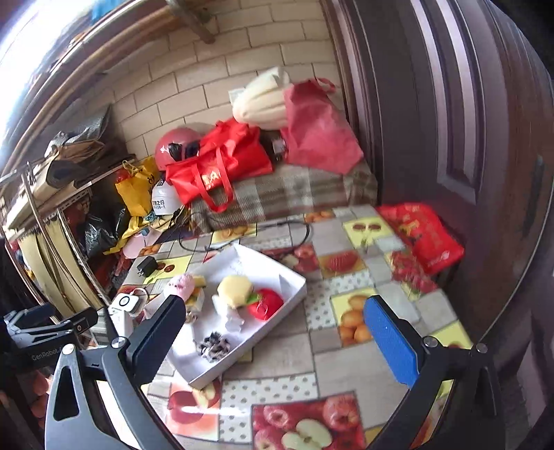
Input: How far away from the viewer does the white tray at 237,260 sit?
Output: 56.8 cm
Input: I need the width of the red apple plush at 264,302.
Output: 6.2 cm
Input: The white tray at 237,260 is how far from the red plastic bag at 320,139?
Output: 46.8 cm
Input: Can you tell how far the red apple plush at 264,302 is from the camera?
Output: 37.3 cm
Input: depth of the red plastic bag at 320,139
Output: 65.2 cm
